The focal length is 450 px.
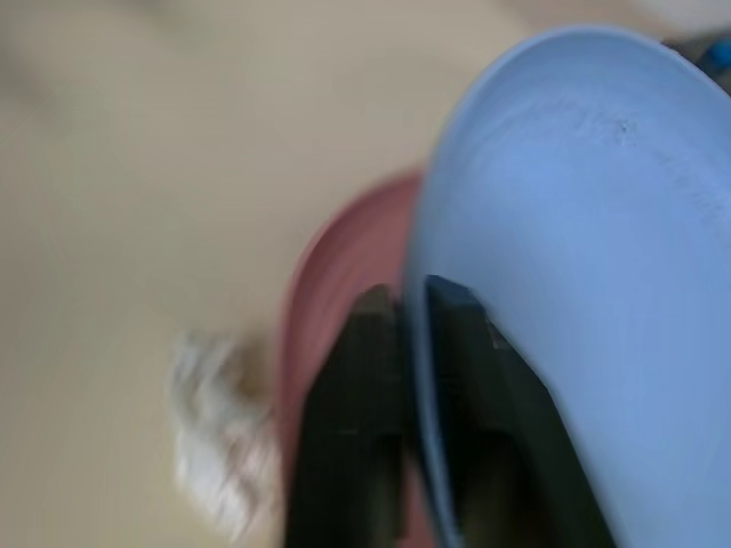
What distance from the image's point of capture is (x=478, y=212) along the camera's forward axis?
12.2cm

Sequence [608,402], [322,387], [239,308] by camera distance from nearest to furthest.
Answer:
[322,387] < [608,402] < [239,308]

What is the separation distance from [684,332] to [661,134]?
0.070 meters

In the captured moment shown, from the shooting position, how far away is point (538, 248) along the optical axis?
131mm

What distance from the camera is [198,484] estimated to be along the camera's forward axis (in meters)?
0.150

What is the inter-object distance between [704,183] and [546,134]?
3.00 inches

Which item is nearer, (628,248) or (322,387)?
(322,387)

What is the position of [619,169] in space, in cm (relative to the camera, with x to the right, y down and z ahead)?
(9.0, -3.6, 15.5)

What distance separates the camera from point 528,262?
12.7 centimetres

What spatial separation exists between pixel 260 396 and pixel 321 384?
0.357 ft

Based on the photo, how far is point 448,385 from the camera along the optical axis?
7.0 centimetres

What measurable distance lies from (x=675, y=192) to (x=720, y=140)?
2.1 cm

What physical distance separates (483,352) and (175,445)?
5.06 inches

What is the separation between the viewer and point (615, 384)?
130 millimetres

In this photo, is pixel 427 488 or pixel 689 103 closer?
pixel 427 488

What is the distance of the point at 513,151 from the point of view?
0.131 metres

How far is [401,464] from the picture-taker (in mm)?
62

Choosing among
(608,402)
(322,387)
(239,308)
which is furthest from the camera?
(239,308)

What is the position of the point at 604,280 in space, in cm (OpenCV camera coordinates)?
(7.8, 0.2, 14.2)

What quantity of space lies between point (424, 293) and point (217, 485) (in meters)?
0.113

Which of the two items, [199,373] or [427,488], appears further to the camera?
[199,373]

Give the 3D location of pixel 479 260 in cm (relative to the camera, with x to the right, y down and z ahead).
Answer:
(3.1, -0.3, 11.9)

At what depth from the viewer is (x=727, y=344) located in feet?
0.506
